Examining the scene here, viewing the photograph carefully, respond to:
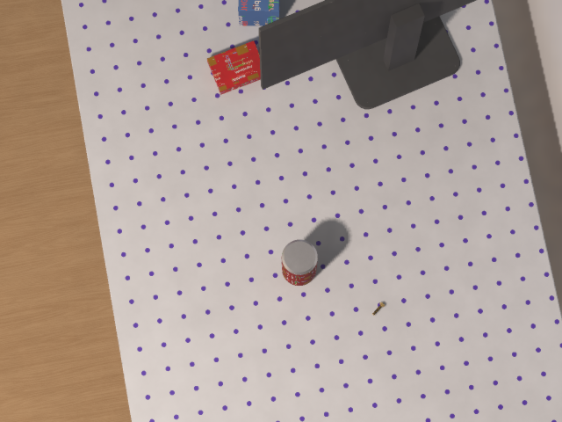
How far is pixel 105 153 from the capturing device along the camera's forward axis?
11.668 ft

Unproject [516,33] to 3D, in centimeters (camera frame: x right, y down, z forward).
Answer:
(50.0, -37.5, 392.7)

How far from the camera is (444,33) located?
359.8 centimetres

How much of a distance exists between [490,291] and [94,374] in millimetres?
1017

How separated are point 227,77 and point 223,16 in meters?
0.135

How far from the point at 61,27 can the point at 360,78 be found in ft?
3.143

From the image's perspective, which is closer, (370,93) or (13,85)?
(370,93)

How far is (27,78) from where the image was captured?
4.227 m

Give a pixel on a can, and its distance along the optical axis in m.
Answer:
(299, 262), 3.386 m

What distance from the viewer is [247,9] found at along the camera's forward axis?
3.520m

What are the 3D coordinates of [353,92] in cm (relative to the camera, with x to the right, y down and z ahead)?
(14.0, -22.8, 357.2)

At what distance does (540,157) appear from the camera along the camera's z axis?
3.912m

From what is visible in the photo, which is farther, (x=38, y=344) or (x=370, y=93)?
(x=38, y=344)

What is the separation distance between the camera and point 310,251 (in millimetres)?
3390

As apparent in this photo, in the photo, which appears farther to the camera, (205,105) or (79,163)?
(79,163)

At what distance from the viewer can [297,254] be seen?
338.9cm

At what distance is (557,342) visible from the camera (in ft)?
11.407

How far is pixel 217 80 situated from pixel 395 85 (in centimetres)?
34.4
